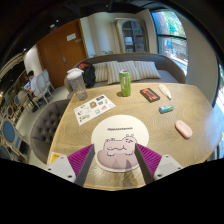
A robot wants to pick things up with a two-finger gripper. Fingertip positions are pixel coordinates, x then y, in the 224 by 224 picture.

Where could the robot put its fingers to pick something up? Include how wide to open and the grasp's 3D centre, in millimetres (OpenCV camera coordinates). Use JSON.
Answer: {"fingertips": [[164, 105], [169, 115]], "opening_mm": 73, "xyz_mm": [278, -10, 382]}

